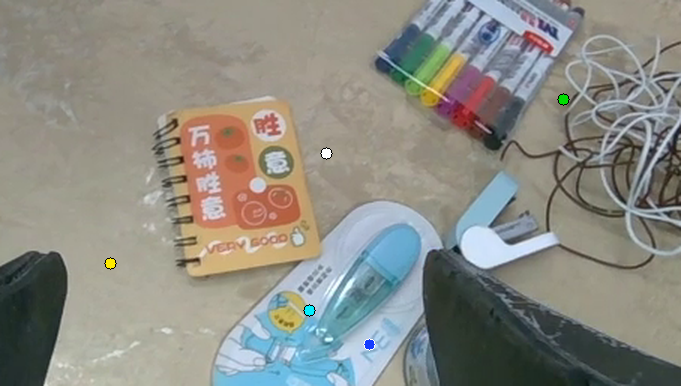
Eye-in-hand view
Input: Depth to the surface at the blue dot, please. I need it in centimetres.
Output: 38.0
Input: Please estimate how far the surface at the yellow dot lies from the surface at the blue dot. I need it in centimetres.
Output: 15.7
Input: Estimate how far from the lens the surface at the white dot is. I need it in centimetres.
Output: 41.6
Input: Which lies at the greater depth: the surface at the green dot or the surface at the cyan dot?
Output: surface at the green dot
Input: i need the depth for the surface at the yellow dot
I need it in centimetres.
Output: 36.5
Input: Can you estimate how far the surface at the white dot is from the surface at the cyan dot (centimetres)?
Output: 10.0
